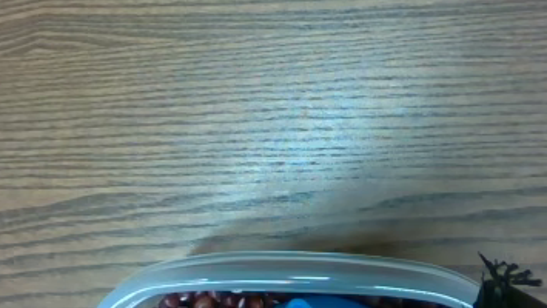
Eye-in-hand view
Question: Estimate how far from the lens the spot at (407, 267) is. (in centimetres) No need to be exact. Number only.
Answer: 17

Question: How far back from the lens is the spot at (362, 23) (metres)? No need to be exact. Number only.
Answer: 0.24

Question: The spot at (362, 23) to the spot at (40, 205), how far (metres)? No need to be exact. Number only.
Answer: 0.19

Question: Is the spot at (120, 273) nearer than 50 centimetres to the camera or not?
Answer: yes

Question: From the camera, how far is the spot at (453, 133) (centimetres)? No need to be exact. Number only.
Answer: 23

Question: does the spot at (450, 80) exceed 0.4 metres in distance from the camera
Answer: no

